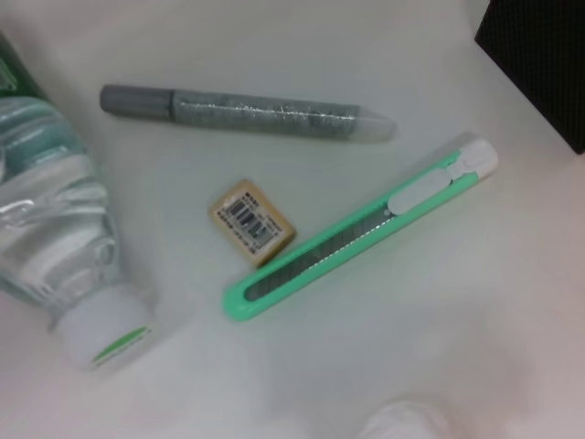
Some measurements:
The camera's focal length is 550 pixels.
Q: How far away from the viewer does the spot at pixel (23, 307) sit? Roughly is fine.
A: around 23 cm
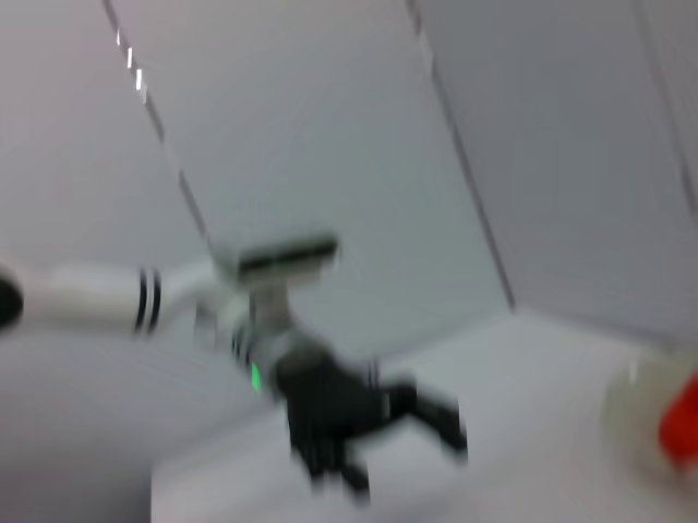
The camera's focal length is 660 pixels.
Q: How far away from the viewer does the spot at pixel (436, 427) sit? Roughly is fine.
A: around 49 cm
